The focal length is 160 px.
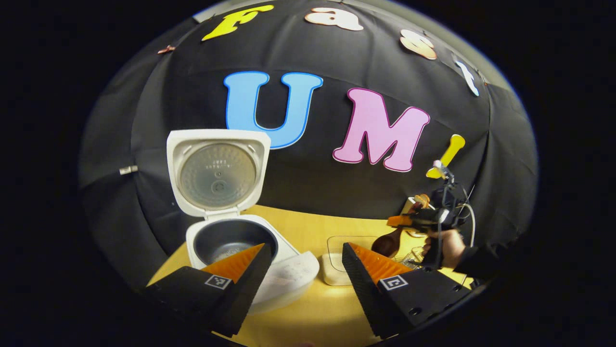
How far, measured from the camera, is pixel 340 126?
48.6 centimetres

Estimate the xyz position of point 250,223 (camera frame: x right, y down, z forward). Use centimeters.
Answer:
(-15.6, 13.8, 38.2)

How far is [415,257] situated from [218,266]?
21.98 inches

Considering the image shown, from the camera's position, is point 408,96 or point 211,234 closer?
point 211,234

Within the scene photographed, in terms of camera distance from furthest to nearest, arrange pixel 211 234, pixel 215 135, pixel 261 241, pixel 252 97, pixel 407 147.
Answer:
pixel 407 147, pixel 252 97, pixel 261 241, pixel 211 234, pixel 215 135

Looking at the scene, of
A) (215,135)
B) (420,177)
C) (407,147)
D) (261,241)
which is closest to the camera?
(215,135)

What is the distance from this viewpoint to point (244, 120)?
0.47 meters

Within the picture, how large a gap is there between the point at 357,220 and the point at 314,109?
0.61 m

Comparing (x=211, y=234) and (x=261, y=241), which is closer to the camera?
(x=211, y=234)

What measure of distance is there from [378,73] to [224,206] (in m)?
0.68

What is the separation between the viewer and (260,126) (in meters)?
0.48

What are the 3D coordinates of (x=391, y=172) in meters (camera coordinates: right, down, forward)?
(0.352, -0.029, 0.581)

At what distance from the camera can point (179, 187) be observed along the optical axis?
0.26m

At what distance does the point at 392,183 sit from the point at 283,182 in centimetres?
47.6

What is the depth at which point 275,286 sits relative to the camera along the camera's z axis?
0.18 metres

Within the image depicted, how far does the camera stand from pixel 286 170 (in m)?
0.58

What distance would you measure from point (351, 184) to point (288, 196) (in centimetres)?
27.3

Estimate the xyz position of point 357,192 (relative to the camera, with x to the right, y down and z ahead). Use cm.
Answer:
(21.3, 6.7, 64.1)

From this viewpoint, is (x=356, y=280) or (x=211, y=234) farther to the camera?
(x=211, y=234)

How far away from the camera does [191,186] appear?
0.28 metres

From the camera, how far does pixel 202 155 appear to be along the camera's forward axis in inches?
10.60

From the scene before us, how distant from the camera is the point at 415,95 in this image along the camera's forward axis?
399mm

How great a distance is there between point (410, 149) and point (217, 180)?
0.68 meters
